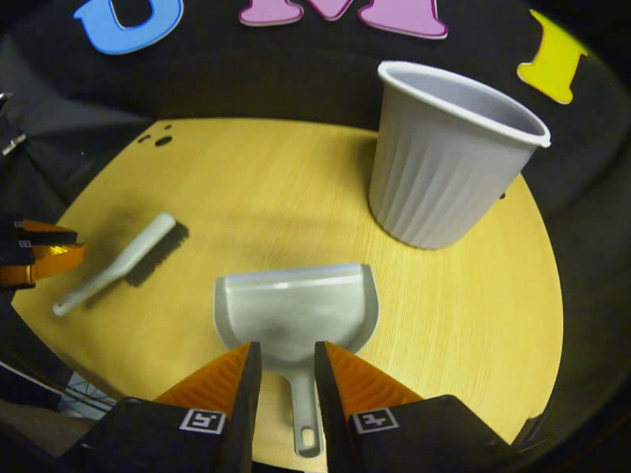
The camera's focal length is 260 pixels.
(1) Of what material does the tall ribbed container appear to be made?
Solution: Light grey plastic
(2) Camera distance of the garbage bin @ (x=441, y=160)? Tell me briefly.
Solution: The scene depth at the garbage bin @ (x=441, y=160) is 223 mm.
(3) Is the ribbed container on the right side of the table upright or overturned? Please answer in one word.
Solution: Upright
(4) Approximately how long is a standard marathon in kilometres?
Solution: A standard marathon is approximately 42.2 kilometres long.
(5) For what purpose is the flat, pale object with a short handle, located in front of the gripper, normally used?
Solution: Collecting swept-up dirt
